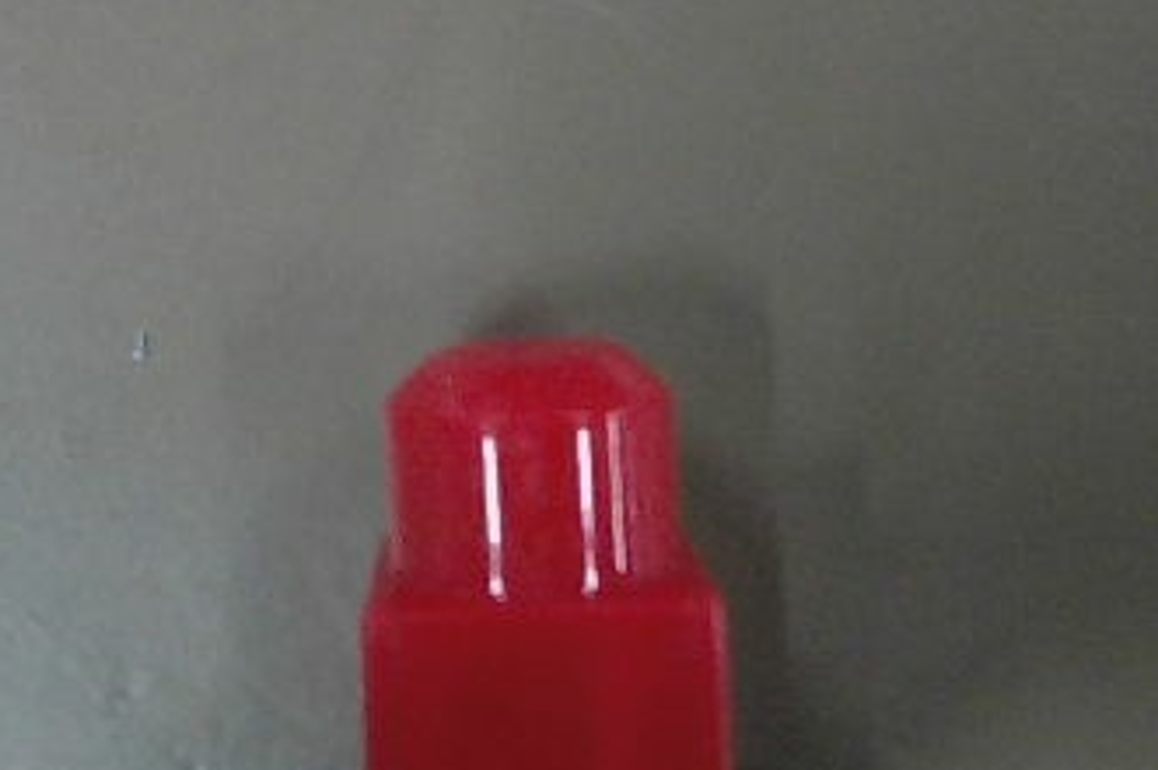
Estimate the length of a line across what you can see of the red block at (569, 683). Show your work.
Physical span ≈ 3.0 cm
Edge pixels: (370, 687), (727, 680)
Apparent span = sqrt((727 - 370)^2 + (687 - 680)^2) = 357 px
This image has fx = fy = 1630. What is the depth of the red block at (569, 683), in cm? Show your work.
Distance = focal length * physical span / apparent span = 1630 * 3.0 / 357 = 13.7 cm
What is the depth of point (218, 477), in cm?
16.9
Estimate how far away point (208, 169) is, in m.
0.166
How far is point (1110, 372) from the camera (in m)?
0.164
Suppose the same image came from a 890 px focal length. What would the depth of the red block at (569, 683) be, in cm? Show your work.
Distance = focal length * physical span / apparent span = 890 * 3.0 / 357 = 7.5 cm
